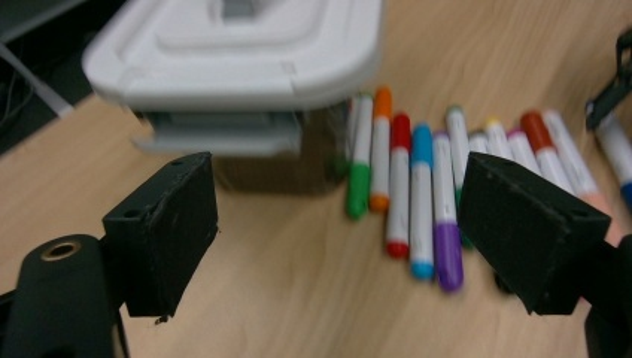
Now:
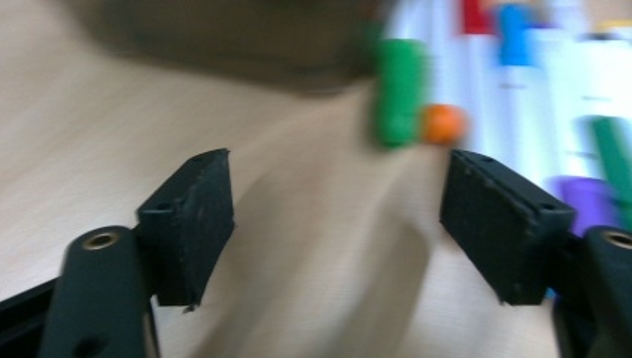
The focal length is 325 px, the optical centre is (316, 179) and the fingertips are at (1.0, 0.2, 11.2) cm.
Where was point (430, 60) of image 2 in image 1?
[372, 169]
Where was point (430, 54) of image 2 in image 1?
[372, 165]
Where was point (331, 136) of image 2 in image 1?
[329, 216]
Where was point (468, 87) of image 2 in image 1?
[390, 181]
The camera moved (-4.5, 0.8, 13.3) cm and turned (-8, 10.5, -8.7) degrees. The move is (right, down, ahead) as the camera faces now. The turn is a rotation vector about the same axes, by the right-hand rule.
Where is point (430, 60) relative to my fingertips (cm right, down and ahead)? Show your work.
In image 1: (372, 169)
Lens distortion: small
Without the rotation = (372, 169) rotated by (8, -10.5, 8.7) degrees = (317, 128)
Disparity in x = 317 - 430 = -113 px
Pixels from centre = 317 - 316 = 1 px
Depth = (focal length × move right - pixels from centre × move ahead) / disparity = (325 × (-4.5) - 1 × 13.3) / (-113) = (-1462.5 - 13.3) / (-113) = -1475.8 / (-113) = 13.1 cm
Right of the camera = (x - centre x) × depth / focal length = (430 - 316) × 13.1 / 325 = 4.6 cm
Down from the camera = (y - centre y) × depth / focal length = (60 - 179) × 13.1 / 325 = -4.8 cm
Offset = (right, down, depth) - fingertips = (4.6, -4.8, 13.1) - (1.0, 0.2, 11.2) = (3.6, -5.0, 1.9) cm
Between the fingers? no
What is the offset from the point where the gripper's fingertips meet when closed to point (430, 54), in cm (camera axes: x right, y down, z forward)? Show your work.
In image 1: (372, 165)
Lens distortion: small
Without the rotation = (372, 165) rotated by (8, -10.5, 8.7) degrees = (317, 124)
Disparity in x = 317 - 430 = -113 px
Pixels from centre = 317 - 316 = 1 px
Depth = (focal length × move right - pixels from centre × move ahead) / disparity = (325 × (-4.5) - 1 × 13.3) / (-113) = (-1462.5 - 13.3) / (-113) = -1475.8 / (-113) = 13.1 cm
Right of the camera = (x - centre x) × depth / focal length = (430 - 316) × 13.1 / 325 = 4.6 cm
Down from the camera = (y - centre y) × depth / focal length = (54 - 179) × 13.1 / 325 = -5.0 cm
Offset = (right, down, depth) - fingertips = (4.6, -5.0, 13.1) - (1.0, 0.2, 11.2) = (3.6, -5.2, 1.9) cm
Between the fingers? no
